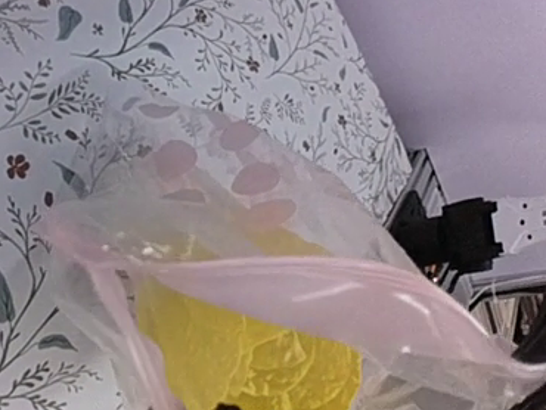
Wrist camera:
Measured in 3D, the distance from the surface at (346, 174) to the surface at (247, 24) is 21 centimeters.
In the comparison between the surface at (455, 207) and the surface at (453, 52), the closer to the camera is the surface at (455, 207).
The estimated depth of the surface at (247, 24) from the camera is 50 centimeters.
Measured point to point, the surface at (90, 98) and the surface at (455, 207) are 43 centimeters apart.
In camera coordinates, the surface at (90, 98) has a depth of 34 centimeters.
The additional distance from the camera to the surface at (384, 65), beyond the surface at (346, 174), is 16 centimeters.
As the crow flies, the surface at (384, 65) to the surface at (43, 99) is 57 centimeters.
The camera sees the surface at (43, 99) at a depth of 31 centimeters.
